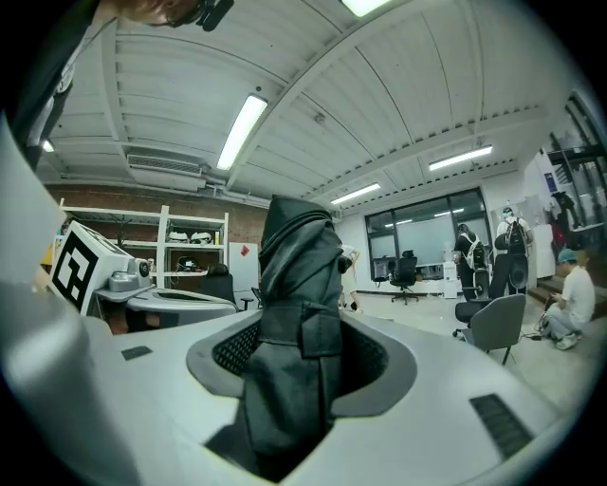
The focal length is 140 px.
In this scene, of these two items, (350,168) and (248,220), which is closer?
(350,168)

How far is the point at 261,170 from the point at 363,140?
1.900 metres

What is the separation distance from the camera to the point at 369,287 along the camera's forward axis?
4141mm

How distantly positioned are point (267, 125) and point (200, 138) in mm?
1095

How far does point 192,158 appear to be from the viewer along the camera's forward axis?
5.839 ft

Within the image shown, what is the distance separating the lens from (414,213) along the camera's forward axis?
342.3cm

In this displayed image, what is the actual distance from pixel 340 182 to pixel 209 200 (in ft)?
9.409

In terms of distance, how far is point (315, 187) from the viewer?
11.038 feet

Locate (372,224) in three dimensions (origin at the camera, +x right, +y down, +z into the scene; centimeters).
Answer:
(225.8, -53.7, 441.0)

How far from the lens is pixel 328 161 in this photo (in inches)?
95.54

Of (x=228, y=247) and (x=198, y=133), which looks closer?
(x=198, y=133)

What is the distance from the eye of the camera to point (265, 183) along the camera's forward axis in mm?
3044

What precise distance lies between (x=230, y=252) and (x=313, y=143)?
224.1 cm

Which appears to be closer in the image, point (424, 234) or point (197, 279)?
point (197, 279)

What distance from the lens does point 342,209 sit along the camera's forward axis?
4906mm

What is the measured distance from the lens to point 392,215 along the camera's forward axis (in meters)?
3.883

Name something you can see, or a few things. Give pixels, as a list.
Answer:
- umbrella [295,276]

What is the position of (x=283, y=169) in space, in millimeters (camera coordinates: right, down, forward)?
(-398, -1383, 2579)
